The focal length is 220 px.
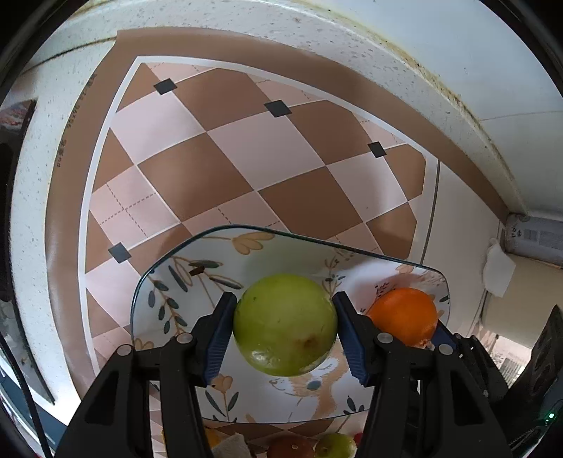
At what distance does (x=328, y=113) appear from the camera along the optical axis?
0.445 feet

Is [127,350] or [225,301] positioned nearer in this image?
[127,350]

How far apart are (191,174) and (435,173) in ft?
0.706

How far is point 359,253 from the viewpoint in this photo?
0.124m

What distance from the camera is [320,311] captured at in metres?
0.094

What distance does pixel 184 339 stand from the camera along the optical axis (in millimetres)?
73

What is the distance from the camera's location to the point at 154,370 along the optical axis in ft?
0.200

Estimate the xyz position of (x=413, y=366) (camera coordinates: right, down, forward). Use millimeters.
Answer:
(49, 48, 60)

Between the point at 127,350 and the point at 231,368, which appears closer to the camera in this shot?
the point at 127,350

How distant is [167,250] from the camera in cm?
12.5

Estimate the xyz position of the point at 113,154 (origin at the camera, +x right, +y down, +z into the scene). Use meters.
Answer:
(-0.115, -0.058, 0.104)

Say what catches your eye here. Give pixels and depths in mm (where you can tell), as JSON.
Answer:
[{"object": "speckled counter", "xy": [246, 21]}, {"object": "orange", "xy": [404, 319], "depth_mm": 118}, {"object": "floral plate", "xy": [197, 260], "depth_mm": 112}, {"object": "green apple", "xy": [284, 323], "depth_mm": 88}]

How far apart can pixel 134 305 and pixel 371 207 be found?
0.173 meters

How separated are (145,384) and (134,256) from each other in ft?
0.286

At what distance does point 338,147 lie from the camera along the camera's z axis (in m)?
0.141

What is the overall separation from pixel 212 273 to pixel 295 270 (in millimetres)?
51

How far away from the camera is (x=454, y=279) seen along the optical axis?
201 mm
